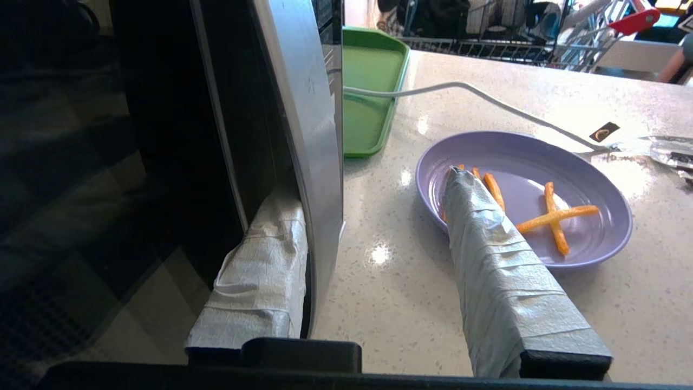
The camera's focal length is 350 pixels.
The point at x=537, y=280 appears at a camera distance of 8 cm.
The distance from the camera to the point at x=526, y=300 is 8 cm.
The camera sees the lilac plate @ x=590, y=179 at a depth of 35 cm.
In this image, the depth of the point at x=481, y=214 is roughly 10 cm.
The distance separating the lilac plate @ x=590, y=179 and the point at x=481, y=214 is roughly 33 cm.
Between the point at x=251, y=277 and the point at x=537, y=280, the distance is 7 cm.
